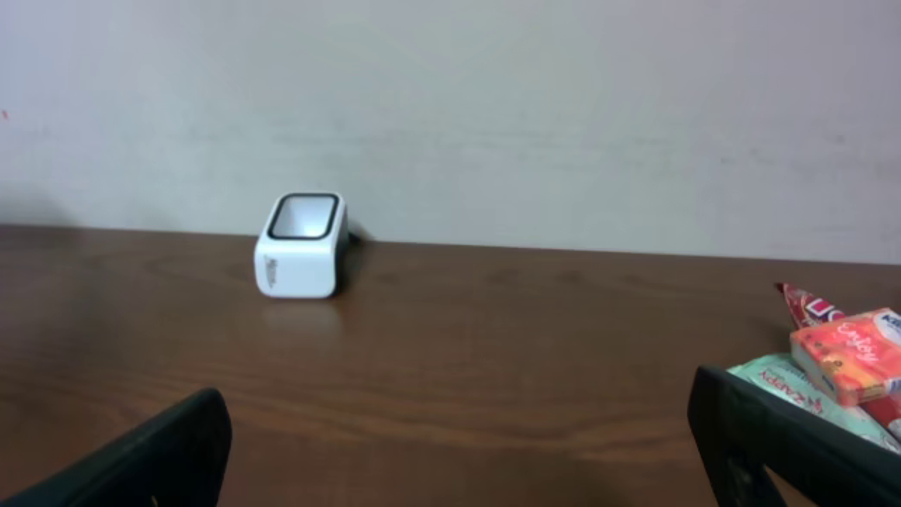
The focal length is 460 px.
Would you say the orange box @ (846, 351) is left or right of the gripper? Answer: right
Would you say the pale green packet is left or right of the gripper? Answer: right
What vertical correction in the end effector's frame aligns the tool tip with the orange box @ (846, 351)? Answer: down 12.9 cm
